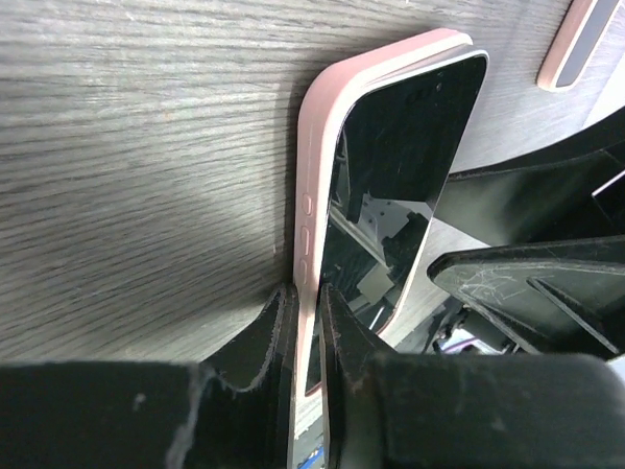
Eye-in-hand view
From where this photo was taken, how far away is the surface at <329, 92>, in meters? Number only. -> 0.101
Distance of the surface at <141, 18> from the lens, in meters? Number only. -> 0.068
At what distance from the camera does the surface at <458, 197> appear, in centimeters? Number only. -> 19.6
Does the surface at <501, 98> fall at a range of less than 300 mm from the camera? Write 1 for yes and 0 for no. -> 1
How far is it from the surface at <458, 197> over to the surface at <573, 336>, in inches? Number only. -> 3.1
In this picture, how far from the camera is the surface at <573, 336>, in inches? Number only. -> 6.7
